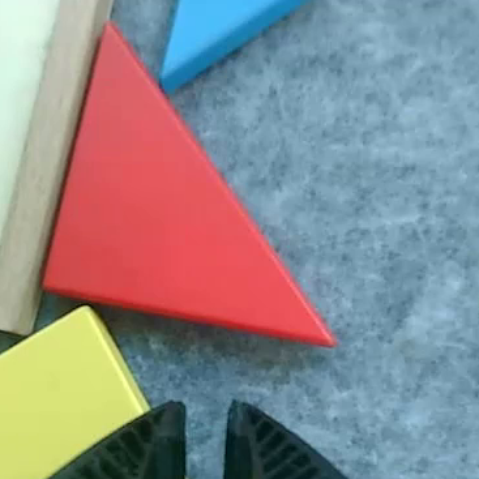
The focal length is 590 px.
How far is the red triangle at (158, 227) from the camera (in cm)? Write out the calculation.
Physical size ≈ 4.4 cm
Edges: (63, 294), (223, 182)
Size in pixels = √((223 - 63)² + (294 - 182)²) = 195 px
Distance = focal length · physical size / size in pixels = 590 · 4.4 / 195 = 13.3 cm
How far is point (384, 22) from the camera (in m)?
0.143
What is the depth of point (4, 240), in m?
0.136
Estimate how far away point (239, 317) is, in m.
0.127
